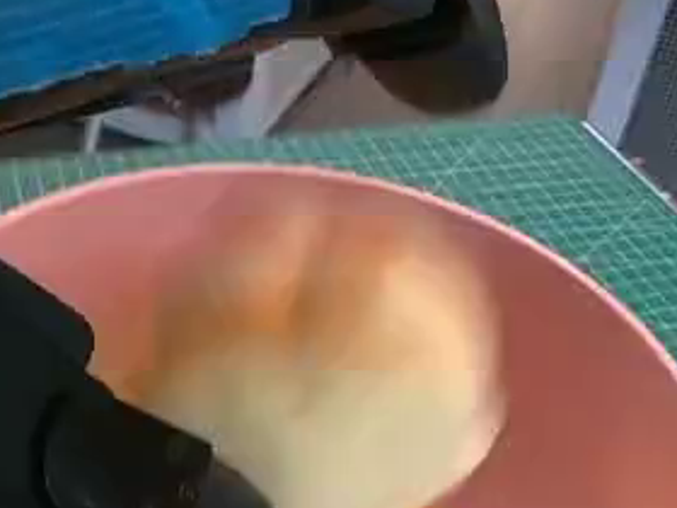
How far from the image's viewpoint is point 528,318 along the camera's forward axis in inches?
10.66

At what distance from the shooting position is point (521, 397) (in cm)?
27.3

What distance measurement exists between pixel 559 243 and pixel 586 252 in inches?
0.50

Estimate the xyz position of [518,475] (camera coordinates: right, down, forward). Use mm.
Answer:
(51, 63, 269)

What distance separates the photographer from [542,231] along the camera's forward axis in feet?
1.46

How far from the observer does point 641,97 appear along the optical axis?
4.175ft

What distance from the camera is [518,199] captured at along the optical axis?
461 mm

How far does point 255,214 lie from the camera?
11.15 inches

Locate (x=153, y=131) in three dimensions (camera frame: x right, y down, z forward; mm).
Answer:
(-304, -200, 1563)

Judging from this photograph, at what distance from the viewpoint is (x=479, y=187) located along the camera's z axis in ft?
1.52

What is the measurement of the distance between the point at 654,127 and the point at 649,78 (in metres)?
0.07

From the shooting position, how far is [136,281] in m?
0.27

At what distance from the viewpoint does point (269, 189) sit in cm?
28.4

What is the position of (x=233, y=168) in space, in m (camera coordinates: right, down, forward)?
(-0.031, -0.025, 0.281)
